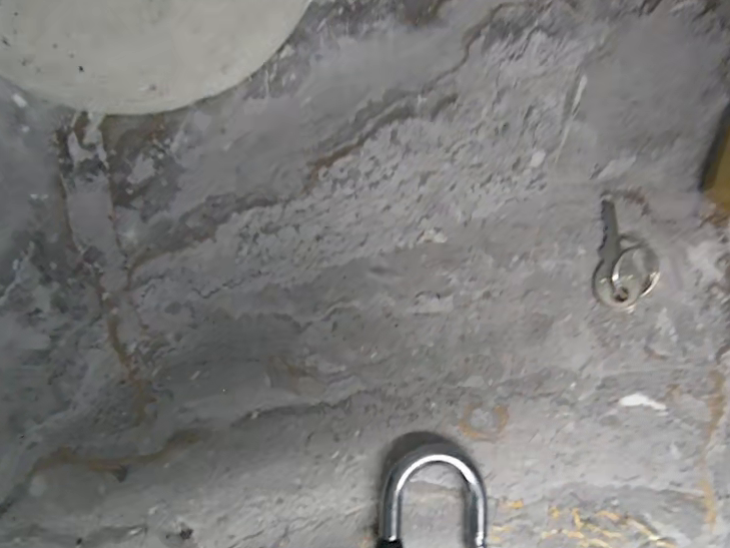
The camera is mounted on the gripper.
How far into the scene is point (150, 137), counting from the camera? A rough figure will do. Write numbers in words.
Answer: Twenty centimetres
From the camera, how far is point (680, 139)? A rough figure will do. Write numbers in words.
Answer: Twenty-one centimetres
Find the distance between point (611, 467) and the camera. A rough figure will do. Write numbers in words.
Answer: Twenty centimetres
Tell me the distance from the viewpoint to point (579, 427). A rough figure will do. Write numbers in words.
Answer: Twenty centimetres
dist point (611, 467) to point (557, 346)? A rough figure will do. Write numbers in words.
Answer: Four centimetres
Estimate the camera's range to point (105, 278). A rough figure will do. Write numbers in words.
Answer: Twenty centimetres
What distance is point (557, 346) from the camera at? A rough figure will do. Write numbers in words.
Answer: Twenty centimetres
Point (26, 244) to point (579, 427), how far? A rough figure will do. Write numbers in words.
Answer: Seventeen centimetres
